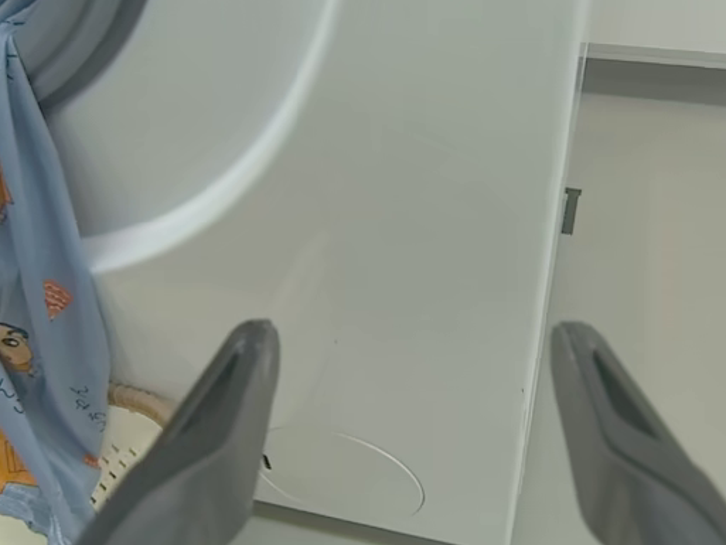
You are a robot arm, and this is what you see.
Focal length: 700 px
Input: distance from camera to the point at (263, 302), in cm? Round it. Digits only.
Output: 34
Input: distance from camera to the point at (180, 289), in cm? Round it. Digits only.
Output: 35
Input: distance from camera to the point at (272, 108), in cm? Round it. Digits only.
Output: 28
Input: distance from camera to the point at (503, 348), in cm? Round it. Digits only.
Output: 32
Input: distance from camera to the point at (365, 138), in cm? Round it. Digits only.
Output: 27
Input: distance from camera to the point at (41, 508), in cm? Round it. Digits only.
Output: 42
